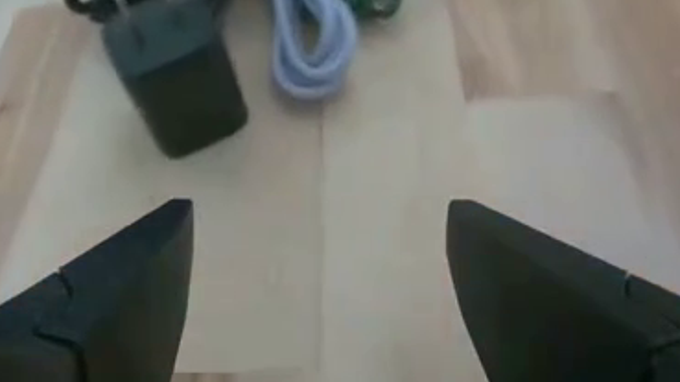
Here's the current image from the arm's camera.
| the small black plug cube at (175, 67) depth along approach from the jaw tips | 6.3 centimeters. |
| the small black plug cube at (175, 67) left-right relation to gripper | Left. |
